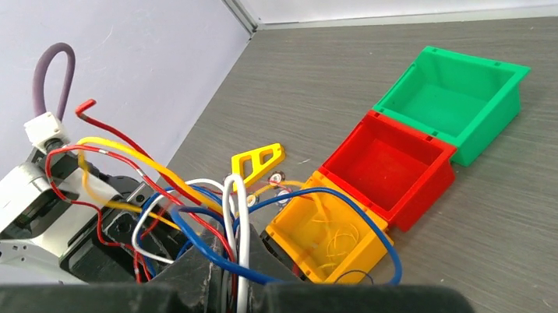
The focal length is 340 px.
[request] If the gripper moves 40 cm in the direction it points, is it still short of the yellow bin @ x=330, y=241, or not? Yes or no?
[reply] no
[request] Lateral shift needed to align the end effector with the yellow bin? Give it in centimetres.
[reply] right by 14.7
